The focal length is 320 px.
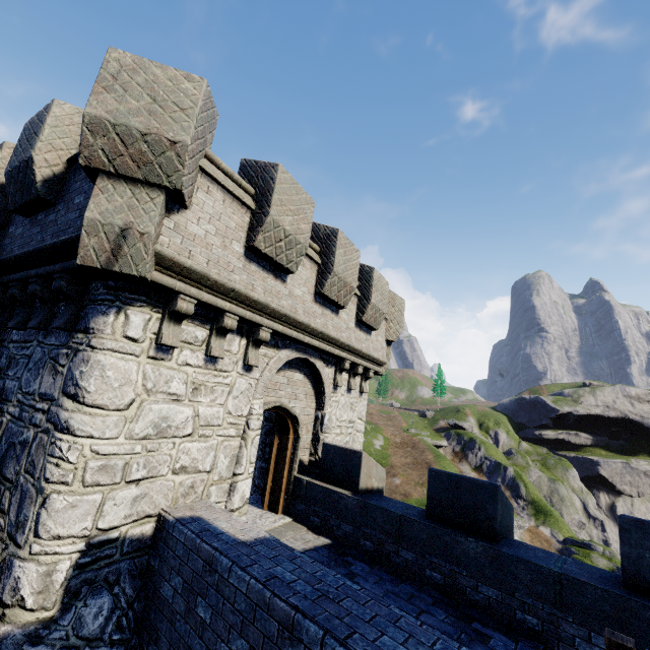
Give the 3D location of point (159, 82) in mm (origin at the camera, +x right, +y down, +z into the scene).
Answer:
(-2378, -3491, 4684)

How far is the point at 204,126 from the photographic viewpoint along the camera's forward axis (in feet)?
17.2

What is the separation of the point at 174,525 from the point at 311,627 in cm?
284

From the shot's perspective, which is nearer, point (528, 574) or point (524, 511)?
point (528, 574)

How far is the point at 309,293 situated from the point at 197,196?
11.7 ft

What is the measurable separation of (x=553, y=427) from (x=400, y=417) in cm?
2838

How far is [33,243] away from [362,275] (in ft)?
26.7

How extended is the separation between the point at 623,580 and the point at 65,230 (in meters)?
9.92

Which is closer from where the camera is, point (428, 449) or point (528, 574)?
point (528, 574)

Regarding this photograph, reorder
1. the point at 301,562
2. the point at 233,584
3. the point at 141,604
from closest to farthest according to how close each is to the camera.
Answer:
1. the point at 233,584
2. the point at 301,562
3. the point at 141,604

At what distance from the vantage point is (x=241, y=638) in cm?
358

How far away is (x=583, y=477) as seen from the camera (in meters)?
57.4

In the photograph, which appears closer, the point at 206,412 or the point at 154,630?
the point at 154,630

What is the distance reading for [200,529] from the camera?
15.6ft

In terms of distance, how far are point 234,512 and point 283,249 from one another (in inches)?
212

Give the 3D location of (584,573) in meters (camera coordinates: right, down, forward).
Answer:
(4.03, 3.85, 5.04)

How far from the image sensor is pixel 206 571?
13.8ft

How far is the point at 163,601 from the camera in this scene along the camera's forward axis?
4.63 m

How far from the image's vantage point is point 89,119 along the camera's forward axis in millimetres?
4363

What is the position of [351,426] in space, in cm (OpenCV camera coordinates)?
(94, 353, 1135)

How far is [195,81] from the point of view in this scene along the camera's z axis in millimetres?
4828

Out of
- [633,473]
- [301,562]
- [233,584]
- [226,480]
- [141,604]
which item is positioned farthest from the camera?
[633,473]

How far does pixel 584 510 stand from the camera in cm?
4822
